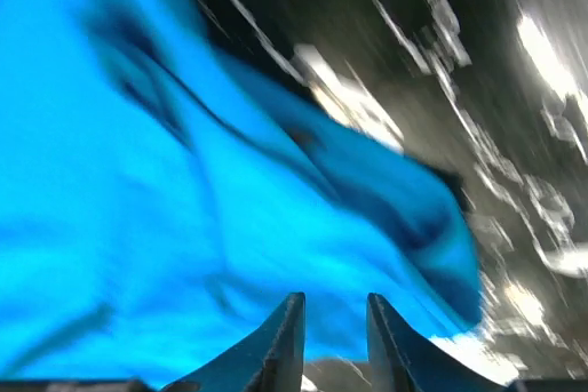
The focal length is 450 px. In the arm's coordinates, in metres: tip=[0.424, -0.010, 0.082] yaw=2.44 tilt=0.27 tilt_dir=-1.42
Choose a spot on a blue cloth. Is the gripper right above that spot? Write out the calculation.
Blue cloth: pixel (150, 212)
Spot straight below the gripper: (366, 189)
Gap right in the image ≈ -0.115 m
Gap up in the image ≈ -0.029 m
Image right, in the arm's axes = (cos(yaw), sin(yaw)) = (cos(2.44), sin(2.44)) = (-0.764, 0.645)
Image up, in the arm's axes = (-sin(yaw), cos(yaw)) = (-0.645, -0.764)
Move = gap right * image right + gap up * image up = -0.115 * (-0.764, 0.645) + (-0.029) * (-0.645, -0.764) = (0.107, -0.052) m
Goal = tip + move = (0.424, -0.010) + (0.107, -0.052) = (0.531, -0.062) m
Distance to move = sqrt(0.107^2 + (-0.052)^2) = 0.119 m
Lined up (within 0.02 m)? 0.119 >= 0.02, so no
